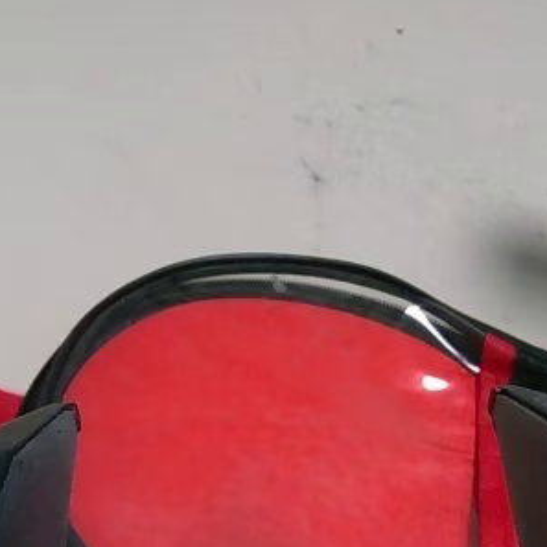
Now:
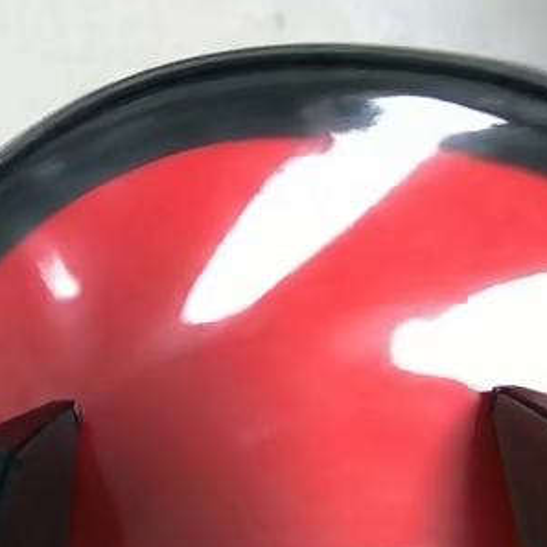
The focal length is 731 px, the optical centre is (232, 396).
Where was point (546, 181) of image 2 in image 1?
[414, 341]
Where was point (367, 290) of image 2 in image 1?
[335, 373]
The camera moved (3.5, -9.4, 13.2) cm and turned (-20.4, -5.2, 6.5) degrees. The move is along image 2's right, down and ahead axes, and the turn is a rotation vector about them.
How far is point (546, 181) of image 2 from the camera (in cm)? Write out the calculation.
Match in image 1: (414, 341)
Lens distortion: small
With the camera's turn undone = (414, 341) rotated by (20.4, 5.2, -6.5) degrees = (486, 26)
Shift in y = 26 - 181 = -155 px
Pixels from centre = 26 - 396 = -370 px
Depth = (focal length * move down - pixels from centre * move ahead) / shift = (731 * (-9.4) - (-370) * 13.2) / (-155) = (-6871.4 - (-4884)) / (-155) = -1987.4 / (-155) = 12.8 cm
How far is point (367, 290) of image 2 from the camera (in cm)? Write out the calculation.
Match in image 1: (335, 373)
Lens distortion: small
With the camera's turn undone = (335, 373) rotated by (20.4, 5.2, -6.5) degrees = (396, 78)
Shift in y = 78 - 290 = -212 px
Pixels from centre = 78 - 396 = -318 px
Depth = (focal length * move down - pixels from centre * move ahead) / shift = (731 * (-9.4) - (-318) * 13.2) / (-212) = (-6871.4 - (-4197.6)) / (-212) = -2673.8 / (-212) = 12.6 cm
